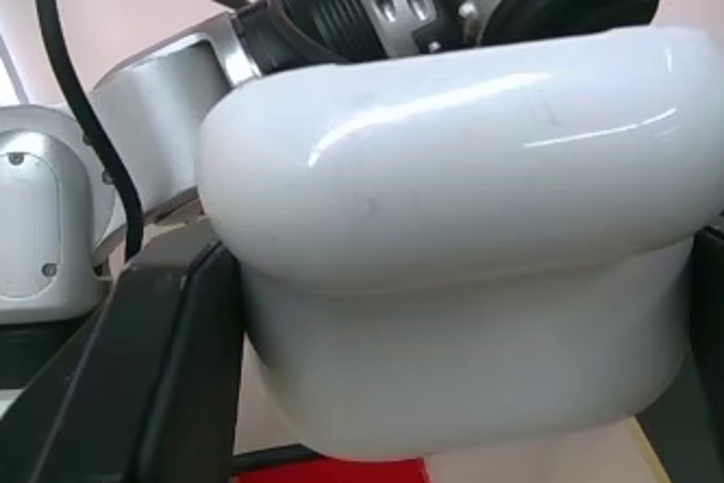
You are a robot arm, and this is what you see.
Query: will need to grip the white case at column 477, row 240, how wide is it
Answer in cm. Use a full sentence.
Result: The real-world width of the white case at column 477, row 240 is close to 4.8 centimeters.
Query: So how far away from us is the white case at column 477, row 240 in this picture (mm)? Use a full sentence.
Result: The estimated depth of the white case at column 477, row 240 from the camera is 79 millimeters.
